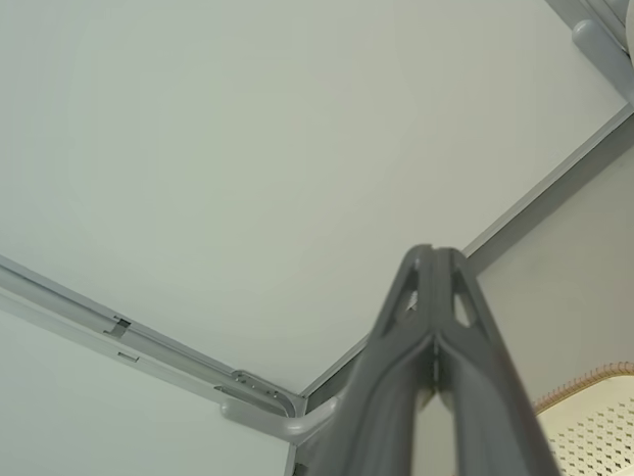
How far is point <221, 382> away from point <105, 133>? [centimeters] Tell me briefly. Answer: Around 54.1 cm.
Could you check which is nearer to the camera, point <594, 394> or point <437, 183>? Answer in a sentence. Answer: The closer one is point <594, 394>.
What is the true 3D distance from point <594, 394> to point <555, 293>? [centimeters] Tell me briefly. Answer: About 31.7 cm.
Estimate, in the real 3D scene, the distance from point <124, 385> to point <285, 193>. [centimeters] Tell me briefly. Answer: Roughly 44.9 cm in a straight line.
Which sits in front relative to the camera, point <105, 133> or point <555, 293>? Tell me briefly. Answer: Point <555, 293>, it seems.
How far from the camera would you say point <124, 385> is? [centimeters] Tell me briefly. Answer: Close to 97.4 cm.
